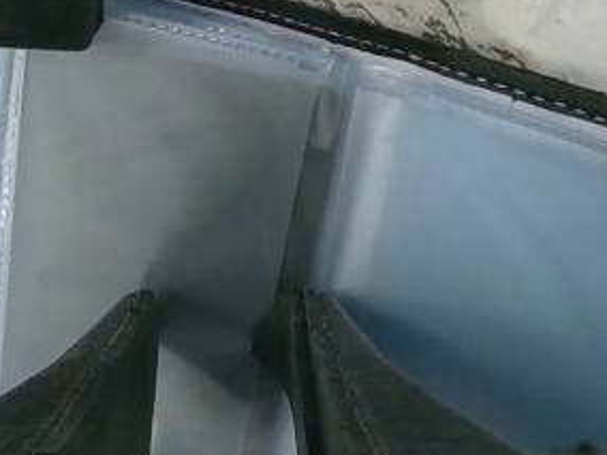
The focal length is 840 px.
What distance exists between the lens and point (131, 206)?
0.489 feet

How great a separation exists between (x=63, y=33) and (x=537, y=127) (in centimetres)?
7.0

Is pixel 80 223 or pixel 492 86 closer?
pixel 492 86

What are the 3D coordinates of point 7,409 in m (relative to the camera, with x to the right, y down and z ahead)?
(-0.033, 0.020, 0.093)

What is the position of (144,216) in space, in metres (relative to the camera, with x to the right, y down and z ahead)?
(-0.029, -0.002, 0.149)

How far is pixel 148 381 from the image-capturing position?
134 mm

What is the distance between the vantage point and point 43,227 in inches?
6.12

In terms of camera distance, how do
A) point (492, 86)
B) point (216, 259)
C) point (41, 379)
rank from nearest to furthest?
point (41, 379) < point (492, 86) < point (216, 259)

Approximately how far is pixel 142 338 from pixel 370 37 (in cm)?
6.1

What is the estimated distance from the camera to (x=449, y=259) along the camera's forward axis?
0.13 metres

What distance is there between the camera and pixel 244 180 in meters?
0.14

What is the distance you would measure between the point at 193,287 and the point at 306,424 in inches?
1.32

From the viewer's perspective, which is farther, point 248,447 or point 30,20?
point 248,447

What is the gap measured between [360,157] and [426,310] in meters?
0.03

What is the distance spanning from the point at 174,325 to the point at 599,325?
0.243 ft

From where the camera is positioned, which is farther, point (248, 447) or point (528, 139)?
point (248, 447)

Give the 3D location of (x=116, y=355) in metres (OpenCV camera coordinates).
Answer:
(-0.025, 0.017, 0.112)

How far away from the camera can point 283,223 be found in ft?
0.47

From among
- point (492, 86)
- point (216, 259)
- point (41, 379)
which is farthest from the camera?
point (216, 259)

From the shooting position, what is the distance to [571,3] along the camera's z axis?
125 millimetres

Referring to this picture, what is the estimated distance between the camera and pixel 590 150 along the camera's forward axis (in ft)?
0.38

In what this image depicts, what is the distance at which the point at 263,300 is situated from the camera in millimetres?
149

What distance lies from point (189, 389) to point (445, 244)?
2.25 inches
